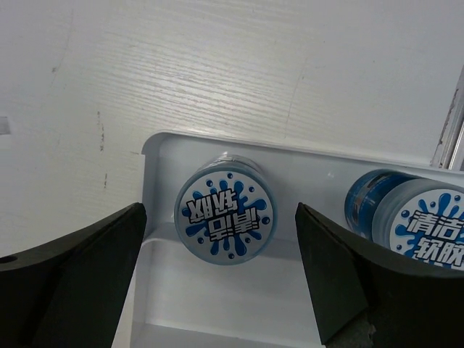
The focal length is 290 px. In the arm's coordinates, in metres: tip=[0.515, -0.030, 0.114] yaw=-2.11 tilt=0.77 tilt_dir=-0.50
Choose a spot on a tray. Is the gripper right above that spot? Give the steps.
Tray: at (192, 302)
Where the gripper would land: (223, 201)
Gap right in the picture ≈ -0.033 m
Gap up in the picture ≈ -0.111 m
Picture right, in the arm's axes = (cos(yaw), sin(yaw)) = (cos(-2.11), sin(-2.11)) = (-0.513, -0.858)
Picture up, in the arm's axes = (-sin(yaw), cos(yaw)) = (0.858, -0.513)
Move = gap right × picture right + gap up × picture up = -0.033 × (-0.513, -0.858) + (-0.111) × (0.858, -0.513) = (-0.078, 0.085) m
New position = tip + move = (0.515, -0.030) + (-0.078, 0.085) = (0.437, 0.055) m
Length of the move = √((-0.078)² + 0.085²) = 0.115 m
Lined up (within 0.02 m)? 0.115 ≥ 0.02, so no
